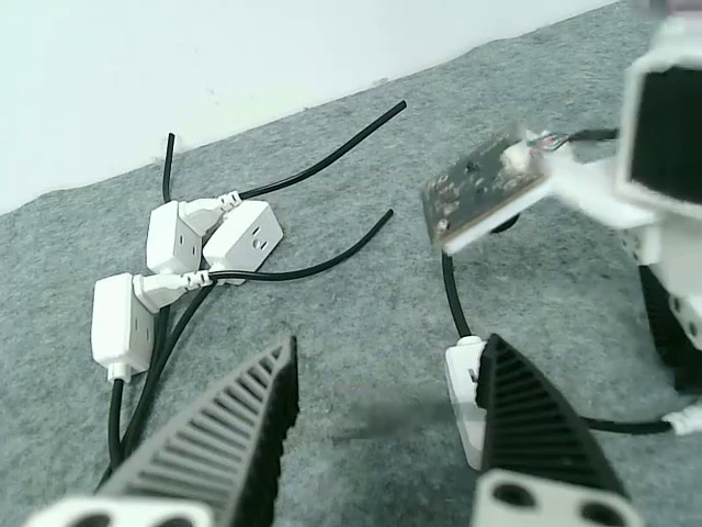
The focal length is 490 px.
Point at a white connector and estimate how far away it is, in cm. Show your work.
Location: (249, 233)
Edges: (220, 269), (270, 206)
Apparent size = sqrt((270 - 220)**2 + (269 - 206)**2) = 80 px
Physical size ~ 5.0 cm
Depth = focal length * physical size / apparent size = 490 * 5.0 / 80 = 30.6 cm
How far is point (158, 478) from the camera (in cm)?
8.0
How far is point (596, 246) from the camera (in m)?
0.27
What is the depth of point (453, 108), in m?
0.41
